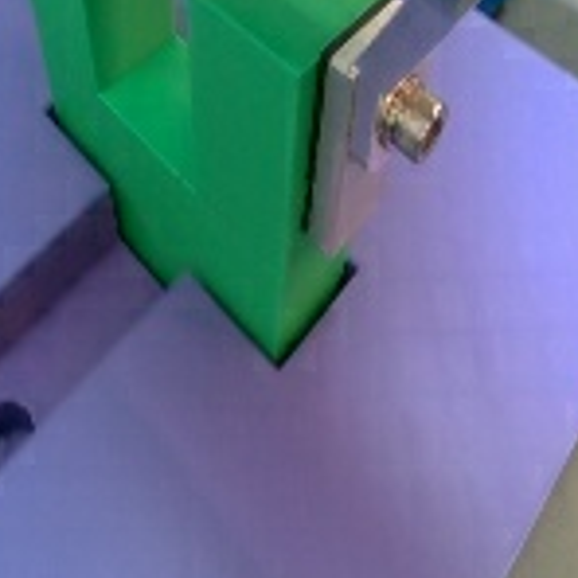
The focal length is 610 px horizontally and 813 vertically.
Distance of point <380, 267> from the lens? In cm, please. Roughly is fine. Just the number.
17

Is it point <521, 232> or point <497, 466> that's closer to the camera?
point <497, 466>

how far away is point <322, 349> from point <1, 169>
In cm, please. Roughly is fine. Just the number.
11

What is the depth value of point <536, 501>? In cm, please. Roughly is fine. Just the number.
15

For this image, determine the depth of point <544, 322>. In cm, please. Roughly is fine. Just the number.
17

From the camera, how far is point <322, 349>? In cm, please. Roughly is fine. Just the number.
16

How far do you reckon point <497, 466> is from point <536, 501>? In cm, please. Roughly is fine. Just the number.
1

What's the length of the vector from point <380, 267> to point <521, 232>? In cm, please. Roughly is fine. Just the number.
4

